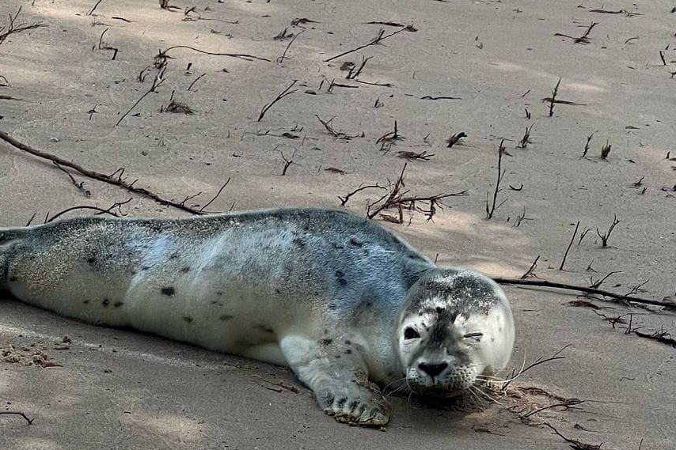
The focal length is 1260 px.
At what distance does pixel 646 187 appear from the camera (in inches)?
316

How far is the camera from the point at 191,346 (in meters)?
5.29

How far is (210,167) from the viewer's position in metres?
7.43

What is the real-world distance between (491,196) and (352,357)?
109 inches

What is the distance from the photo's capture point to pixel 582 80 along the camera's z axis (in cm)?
1000

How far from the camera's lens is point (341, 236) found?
5.39 meters

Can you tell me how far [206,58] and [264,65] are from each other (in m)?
0.42

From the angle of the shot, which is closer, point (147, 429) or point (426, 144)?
point (147, 429)

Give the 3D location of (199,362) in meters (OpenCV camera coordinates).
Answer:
(-0.56, 0.56, 5.10)

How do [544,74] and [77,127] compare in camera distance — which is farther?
[544,74]

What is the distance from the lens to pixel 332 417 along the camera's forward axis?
4.68 metres

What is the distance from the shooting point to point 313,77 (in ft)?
29.9

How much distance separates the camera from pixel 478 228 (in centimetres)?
713

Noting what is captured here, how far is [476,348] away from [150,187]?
8.84ft

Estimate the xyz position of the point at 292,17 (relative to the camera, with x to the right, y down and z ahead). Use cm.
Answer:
(-37, -168, 1033)

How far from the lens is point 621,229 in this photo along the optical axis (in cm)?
735

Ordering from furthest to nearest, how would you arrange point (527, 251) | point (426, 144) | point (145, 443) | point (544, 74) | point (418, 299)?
point (544, 74) → point (426, 144) → point (527, 251) → point (418, 299) → point (145, 443)

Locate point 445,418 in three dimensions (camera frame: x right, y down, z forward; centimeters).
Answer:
(42, 76, 491)

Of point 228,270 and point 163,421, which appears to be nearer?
point 163,421

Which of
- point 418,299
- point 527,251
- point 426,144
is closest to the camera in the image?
point 418,299

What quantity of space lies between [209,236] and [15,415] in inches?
58.8

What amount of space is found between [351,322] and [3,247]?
157 centimetres

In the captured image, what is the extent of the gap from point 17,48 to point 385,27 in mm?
3160
